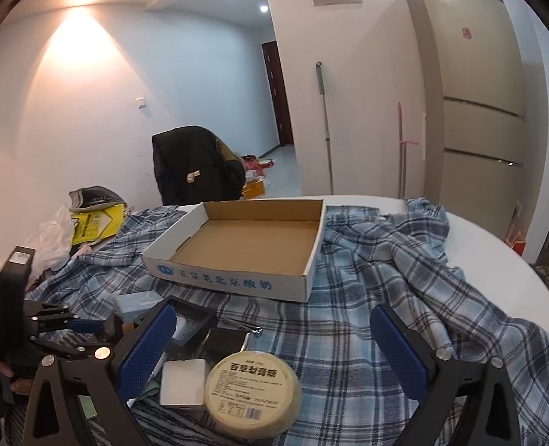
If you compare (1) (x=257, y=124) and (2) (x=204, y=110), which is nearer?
(2) (x=204, y=110)

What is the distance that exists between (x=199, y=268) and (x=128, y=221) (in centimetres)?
37.9

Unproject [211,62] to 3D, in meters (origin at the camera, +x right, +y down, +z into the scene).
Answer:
(-0.805, -2.122, 2.394)

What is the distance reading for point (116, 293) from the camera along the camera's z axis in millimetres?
281

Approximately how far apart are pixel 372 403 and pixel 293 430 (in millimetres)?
69

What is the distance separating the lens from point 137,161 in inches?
67.99

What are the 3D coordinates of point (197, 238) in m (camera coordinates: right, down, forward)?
(-0.138, 0.028, 0.398)

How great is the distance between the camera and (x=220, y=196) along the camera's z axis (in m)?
1.528

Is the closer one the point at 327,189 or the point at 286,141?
the point at 327,189

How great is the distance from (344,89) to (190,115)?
67.92 inches

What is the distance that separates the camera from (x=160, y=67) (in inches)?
67.86

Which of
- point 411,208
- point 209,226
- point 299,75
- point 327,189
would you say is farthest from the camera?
point 327,189

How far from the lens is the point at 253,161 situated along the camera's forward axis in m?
2.857

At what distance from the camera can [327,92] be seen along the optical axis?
1340 millimetres

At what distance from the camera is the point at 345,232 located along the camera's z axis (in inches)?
13.63

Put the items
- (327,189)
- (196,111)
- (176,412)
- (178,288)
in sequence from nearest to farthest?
(176,412) → (178,288) → (327,189) → (196,111)

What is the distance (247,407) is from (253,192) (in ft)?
7.651

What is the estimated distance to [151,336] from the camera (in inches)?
3.05

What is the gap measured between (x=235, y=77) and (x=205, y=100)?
87.7cm

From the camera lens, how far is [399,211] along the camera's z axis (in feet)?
1.280

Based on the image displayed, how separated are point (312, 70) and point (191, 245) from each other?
4.807 feet

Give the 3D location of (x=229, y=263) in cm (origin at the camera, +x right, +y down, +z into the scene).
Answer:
(-6.6, 5.8, 32.8)
